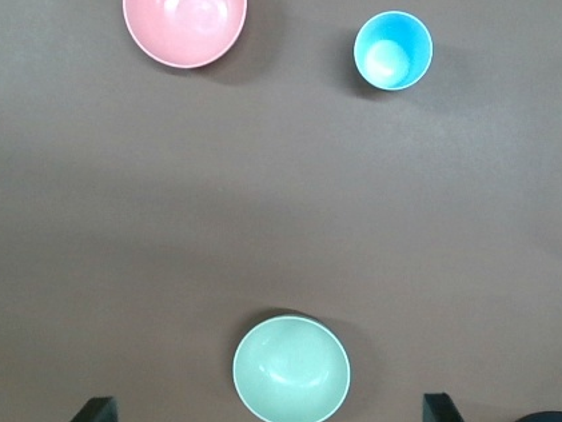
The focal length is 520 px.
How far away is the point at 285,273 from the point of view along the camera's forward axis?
625 millimetres

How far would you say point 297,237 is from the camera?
0.618 meters

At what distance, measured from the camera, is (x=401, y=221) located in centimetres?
59.9

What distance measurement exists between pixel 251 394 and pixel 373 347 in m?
0.156

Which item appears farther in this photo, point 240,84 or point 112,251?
point 112,251

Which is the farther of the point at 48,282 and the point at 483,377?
the point at 48,282

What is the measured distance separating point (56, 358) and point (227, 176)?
0.329 meters

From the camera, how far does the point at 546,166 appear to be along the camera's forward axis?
1.869 ft

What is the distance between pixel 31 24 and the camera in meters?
0.626

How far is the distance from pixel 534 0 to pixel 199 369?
22.98 inches

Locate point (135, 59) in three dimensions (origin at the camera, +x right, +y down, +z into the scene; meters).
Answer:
(-0.170, -0.178, 0.615)

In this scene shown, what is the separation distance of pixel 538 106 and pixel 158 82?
437mm

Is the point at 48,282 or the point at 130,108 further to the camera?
the point at 48,282

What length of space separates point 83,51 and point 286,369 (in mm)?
453

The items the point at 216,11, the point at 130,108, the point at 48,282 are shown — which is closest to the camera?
the point at 216,11

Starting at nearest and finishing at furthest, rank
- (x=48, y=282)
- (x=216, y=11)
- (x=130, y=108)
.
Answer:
1. (x=216, y=11)
2. (x=130, y=108)
3. (x=48, y=282)

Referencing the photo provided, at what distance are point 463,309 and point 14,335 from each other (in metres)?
0.570

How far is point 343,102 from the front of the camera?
23.24 inches

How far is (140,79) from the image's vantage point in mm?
617

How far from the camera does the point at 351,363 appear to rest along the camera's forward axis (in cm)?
63.0

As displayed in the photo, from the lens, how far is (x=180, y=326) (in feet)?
2.137

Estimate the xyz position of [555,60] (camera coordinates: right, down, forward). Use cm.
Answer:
(30.5, -16.6, 55.5)

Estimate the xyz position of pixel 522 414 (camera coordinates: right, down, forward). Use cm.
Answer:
(29.4, 24.8, 60.9)
